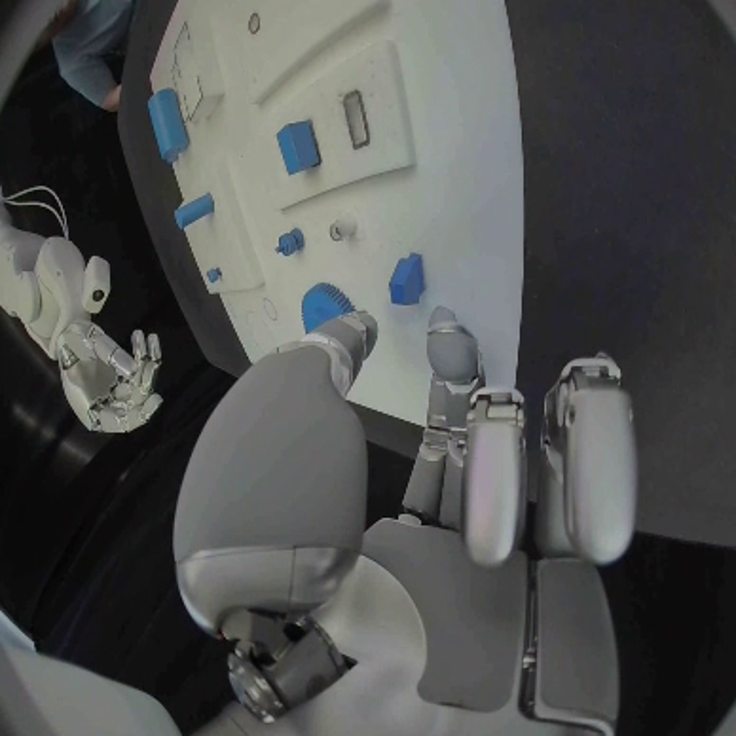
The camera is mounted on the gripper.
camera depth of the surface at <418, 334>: 18.6 cm
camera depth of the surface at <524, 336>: 13.6 cm
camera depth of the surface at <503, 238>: 11.3 cm
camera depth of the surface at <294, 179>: 15.6 cm
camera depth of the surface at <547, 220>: 9.6 cm
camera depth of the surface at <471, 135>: 9.3 cm
